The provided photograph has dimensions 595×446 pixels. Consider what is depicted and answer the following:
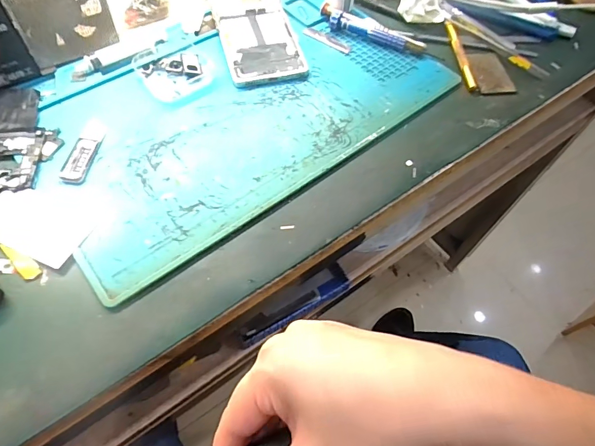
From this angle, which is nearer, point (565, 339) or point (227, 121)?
point (227, 121)

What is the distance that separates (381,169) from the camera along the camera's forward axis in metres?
0.347

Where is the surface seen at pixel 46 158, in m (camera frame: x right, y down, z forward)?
(-0.205, -0.052, 0.331)

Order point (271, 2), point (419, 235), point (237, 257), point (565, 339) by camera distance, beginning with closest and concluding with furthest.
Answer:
point (237, 257) → point (271, 2) → point (419, 235) → point (565, 339)

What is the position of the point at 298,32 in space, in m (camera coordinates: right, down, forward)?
(0.001, -0.205, 0.435)

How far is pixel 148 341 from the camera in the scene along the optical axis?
0.261 meters

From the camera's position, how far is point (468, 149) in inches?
14.13

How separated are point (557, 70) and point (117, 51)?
447mm

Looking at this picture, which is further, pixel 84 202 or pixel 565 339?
pixel 565 339

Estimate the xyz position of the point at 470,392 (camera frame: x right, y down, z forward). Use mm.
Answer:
(69, 68, 161)

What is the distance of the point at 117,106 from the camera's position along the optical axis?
36.5cm

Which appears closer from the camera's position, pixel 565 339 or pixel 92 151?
pixel 92 151

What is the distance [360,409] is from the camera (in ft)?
0.531

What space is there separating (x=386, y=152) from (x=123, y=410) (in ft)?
1.105

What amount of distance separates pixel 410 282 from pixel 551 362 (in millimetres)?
492

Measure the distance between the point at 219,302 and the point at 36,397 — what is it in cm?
11.9

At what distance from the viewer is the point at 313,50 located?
42.1cm

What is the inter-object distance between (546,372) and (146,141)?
1290 millimetres

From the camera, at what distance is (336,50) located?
42.4 cm

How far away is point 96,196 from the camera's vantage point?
316 millimetres

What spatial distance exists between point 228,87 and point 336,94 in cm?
10.3

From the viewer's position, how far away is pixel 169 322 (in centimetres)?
26.8

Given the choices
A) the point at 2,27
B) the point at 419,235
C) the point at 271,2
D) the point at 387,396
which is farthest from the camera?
the point at 419,235
